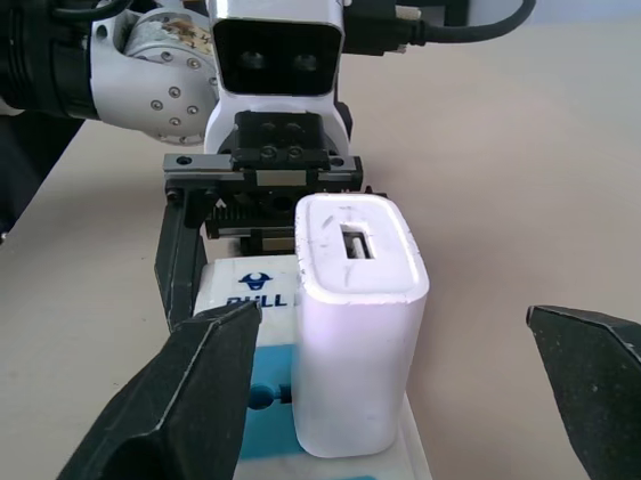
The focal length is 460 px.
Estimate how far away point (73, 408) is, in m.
0.151
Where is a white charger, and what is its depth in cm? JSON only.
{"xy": [363, 278], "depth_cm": 8.7}
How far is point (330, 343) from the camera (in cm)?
8.6
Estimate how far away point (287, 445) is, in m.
0.106
